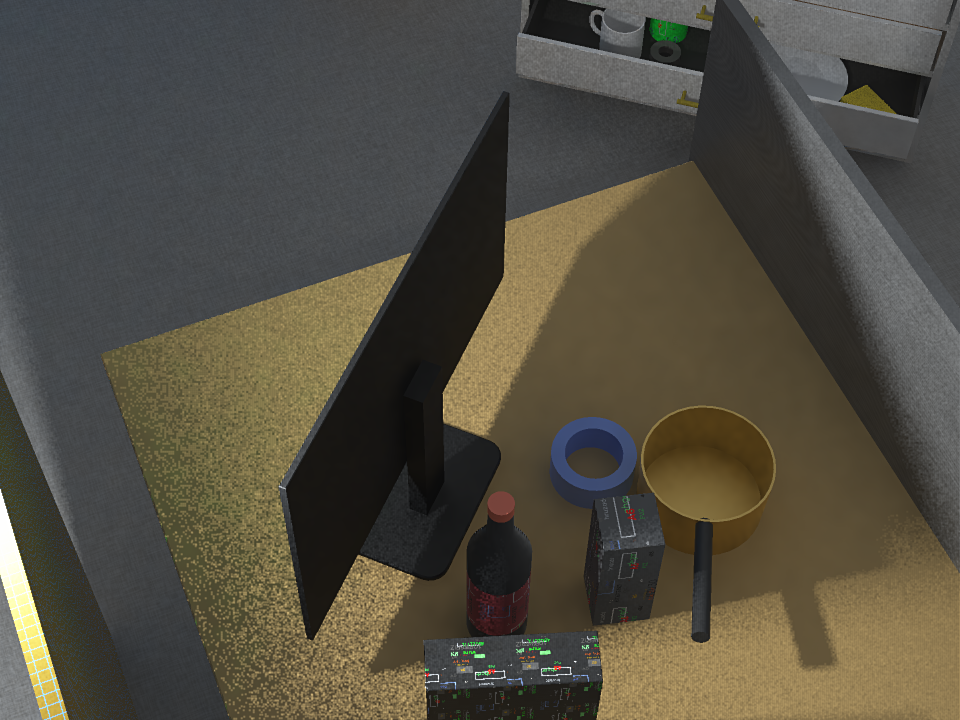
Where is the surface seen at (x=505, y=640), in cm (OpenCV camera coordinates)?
(2.7, 29.9, 177.0)

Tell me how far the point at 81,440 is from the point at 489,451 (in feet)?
4.116

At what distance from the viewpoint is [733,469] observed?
7.185ft

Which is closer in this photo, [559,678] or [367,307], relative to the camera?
[559,678]

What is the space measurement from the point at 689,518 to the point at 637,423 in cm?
22.2

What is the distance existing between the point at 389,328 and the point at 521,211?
1758mm

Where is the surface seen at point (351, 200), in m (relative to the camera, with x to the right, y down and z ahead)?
(-0.272, -0.338, 3.518)

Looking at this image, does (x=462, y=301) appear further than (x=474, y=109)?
No

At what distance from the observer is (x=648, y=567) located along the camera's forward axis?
6.399ft

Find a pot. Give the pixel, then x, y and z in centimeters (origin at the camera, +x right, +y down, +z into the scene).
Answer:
[708,484], at (30.0, 16.3, 217.7)

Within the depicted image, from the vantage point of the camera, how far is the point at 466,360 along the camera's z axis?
7.508 ft

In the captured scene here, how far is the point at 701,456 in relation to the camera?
2201 millimetres

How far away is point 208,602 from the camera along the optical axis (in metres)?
2.081

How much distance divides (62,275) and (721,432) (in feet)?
5.636

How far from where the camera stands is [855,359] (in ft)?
7.198

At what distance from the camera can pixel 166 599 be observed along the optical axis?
2.995 metres

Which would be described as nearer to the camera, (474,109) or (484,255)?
(484,255)

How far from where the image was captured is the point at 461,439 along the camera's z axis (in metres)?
2.206

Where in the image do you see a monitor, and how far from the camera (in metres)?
(405, 405), 1.938 metres
